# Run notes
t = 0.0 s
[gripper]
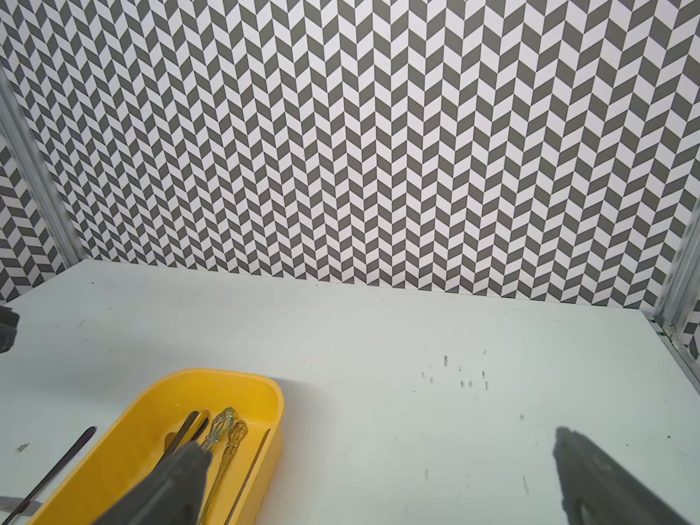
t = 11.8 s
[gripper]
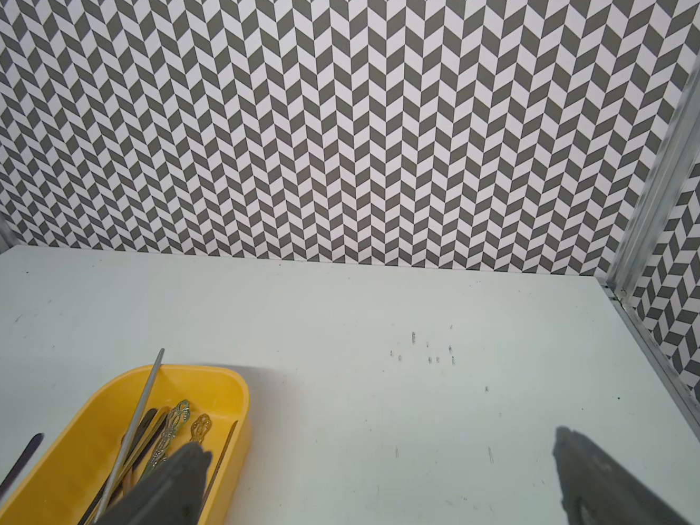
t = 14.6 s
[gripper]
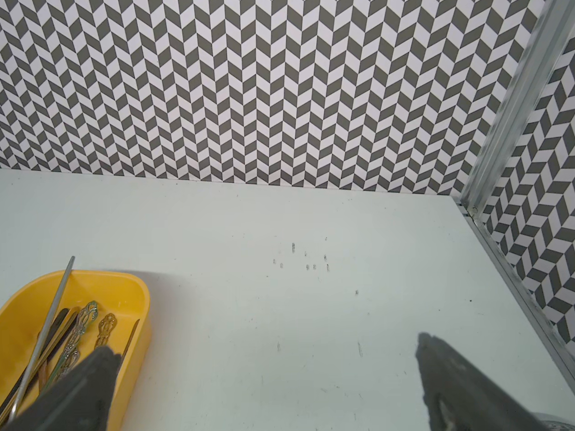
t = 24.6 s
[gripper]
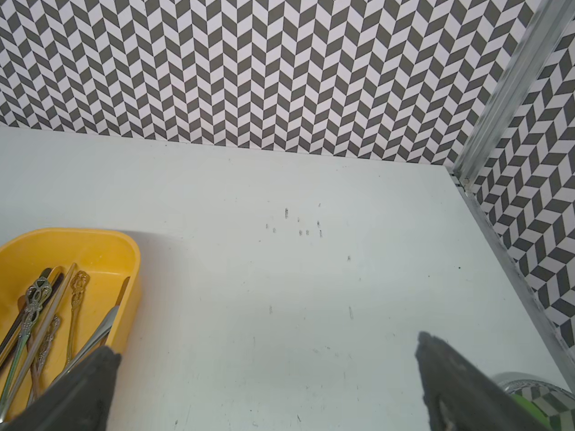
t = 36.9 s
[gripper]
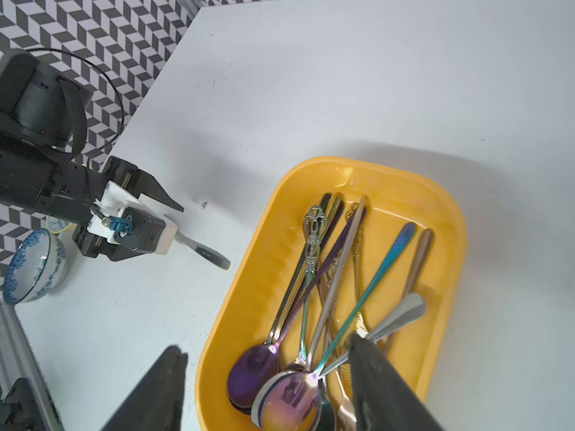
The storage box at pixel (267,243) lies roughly 21.1 centimeters from the fingertips.
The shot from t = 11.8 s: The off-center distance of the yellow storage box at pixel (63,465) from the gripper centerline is 27.5 centimeters left.
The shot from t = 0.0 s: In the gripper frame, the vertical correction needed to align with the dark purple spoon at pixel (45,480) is 27.0 centimeters down.
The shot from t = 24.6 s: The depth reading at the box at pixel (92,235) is 36.4 centimeters.
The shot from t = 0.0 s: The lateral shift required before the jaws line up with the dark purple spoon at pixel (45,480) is 31.8 centimeters left.
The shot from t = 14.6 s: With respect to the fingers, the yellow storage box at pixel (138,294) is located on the left.
